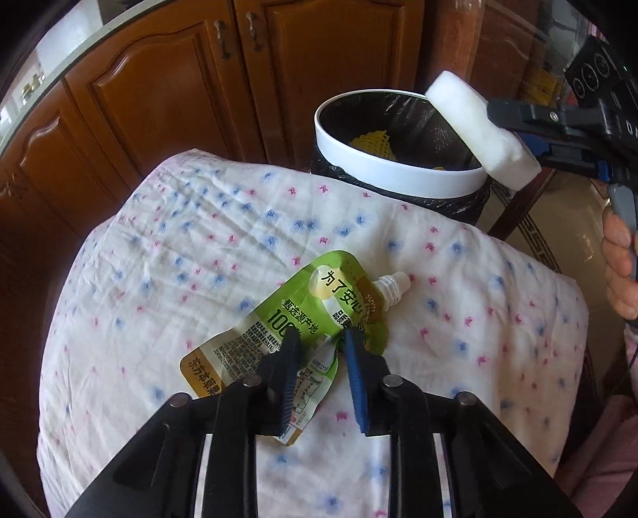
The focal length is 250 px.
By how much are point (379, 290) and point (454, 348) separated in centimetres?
5.7

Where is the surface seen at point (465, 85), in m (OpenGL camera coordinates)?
(0.079, 0.104, -0.090)

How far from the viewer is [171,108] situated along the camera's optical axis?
43.1 centimetres

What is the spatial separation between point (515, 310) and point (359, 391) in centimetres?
12.6

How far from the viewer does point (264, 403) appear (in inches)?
2.78

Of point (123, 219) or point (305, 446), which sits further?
point (123, 219)

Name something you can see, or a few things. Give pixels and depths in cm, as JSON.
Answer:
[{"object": "flowered cloth", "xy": [199, 239], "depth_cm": 17.5}, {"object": "bin", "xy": [399, 171], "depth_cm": 16.6}, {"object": "block", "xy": [479, 132], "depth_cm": 9.4}]

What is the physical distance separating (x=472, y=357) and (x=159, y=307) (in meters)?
0.211

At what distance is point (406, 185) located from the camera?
171 mm

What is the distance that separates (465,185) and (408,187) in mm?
46

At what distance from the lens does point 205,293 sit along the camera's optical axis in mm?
155

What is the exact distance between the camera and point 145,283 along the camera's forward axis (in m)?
0.163

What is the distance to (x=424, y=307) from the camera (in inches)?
5.38

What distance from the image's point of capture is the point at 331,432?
0.364 ft

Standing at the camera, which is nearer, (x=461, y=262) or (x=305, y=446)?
(x=305, y=446)

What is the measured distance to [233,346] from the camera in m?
0.115

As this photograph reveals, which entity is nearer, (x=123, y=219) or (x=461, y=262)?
(x=461, y=262)

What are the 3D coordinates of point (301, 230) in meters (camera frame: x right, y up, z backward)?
(-0.015, 0.030, -0.169)
